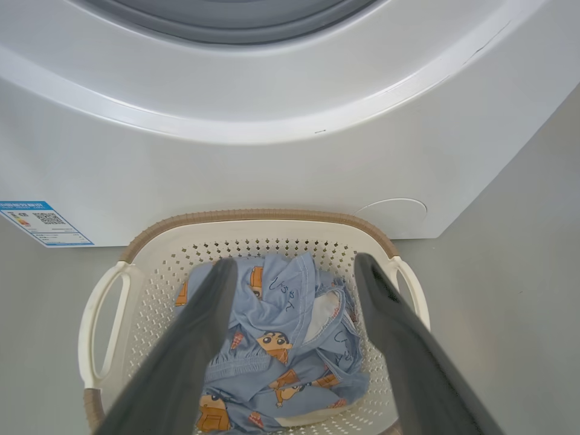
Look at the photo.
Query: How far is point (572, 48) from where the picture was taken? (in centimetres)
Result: 18.7 centimetres
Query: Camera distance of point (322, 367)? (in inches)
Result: 13.2 inches
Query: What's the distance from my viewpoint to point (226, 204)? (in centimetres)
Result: 34.2 centimetres
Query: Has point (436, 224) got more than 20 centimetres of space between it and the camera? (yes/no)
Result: yes
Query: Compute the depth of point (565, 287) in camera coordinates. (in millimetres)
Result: 438 millimetres
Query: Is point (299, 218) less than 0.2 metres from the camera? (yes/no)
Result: no
